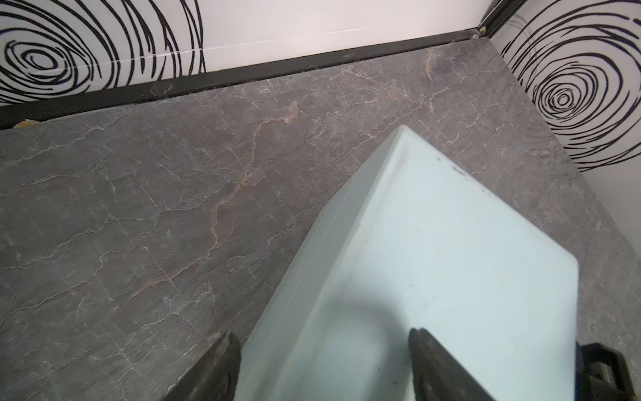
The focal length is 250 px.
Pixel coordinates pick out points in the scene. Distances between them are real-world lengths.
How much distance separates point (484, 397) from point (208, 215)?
244 millimetres

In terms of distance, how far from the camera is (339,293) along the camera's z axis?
9.4cm

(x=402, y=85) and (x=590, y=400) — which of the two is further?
(x=402, y=85)

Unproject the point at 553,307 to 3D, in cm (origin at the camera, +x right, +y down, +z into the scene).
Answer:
(12.1, 5.2, 12.6)

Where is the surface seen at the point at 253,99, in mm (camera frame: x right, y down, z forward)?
(-82, -117, 305)

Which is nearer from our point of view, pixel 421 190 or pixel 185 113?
pixel 421 190

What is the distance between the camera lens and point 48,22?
21.7 cm

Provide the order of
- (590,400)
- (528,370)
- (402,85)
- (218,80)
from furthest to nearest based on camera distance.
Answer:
(402,85), (218,80), (590,400), (528,370)

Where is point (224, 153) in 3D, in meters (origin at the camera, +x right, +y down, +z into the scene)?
(-0.106, -0.049, 0.273)

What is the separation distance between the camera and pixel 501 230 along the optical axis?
0.131 metres

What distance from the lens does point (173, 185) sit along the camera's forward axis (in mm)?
247

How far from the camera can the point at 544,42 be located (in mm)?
500

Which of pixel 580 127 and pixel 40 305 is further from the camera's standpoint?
pixel 580 127

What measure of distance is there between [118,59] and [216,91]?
0.098 m

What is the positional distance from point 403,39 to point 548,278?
47.7 cm

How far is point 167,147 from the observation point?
0.257 m

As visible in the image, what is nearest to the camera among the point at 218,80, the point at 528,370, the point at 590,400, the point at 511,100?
the point at 528,370

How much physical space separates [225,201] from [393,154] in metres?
0.192

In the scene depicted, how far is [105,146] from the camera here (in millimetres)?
240

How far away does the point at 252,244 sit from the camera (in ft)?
0.827

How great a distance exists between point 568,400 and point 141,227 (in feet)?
1.014

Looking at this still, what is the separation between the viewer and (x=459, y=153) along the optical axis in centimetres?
38.5

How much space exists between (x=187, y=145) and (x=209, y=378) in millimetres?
244
